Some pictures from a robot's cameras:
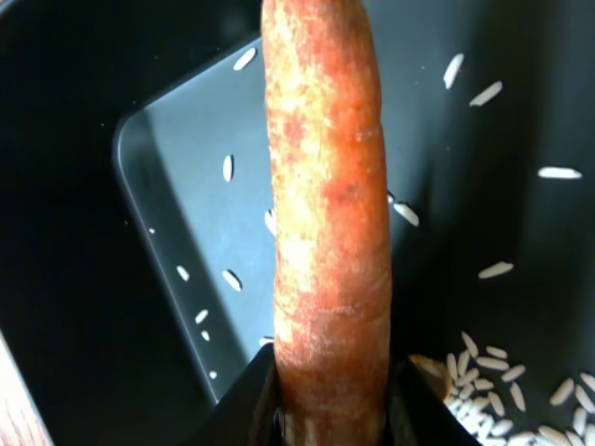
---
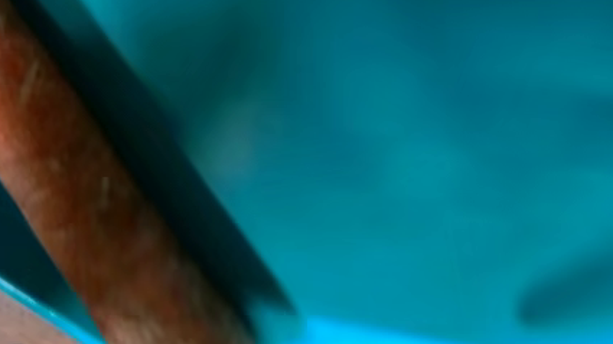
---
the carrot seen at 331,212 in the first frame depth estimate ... 2.6 inches
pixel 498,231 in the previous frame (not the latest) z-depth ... 3.2 inches
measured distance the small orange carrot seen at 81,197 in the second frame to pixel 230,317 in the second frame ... 1.8 inches
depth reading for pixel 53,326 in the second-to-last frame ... 4.4 inches
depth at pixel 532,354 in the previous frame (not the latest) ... 3.3 inches
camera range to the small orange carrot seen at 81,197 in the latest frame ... 3.0 inches
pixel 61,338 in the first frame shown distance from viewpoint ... 4.4 inches
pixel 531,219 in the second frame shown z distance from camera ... 3.5 inches
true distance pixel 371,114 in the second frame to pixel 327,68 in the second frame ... 0.4 inches
